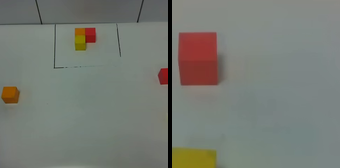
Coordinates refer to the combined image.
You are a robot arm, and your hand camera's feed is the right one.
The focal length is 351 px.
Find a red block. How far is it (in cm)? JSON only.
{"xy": [196, 57], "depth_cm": 43.5}
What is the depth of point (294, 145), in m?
0.417
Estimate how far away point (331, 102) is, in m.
0.454
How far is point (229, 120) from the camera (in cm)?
43.7
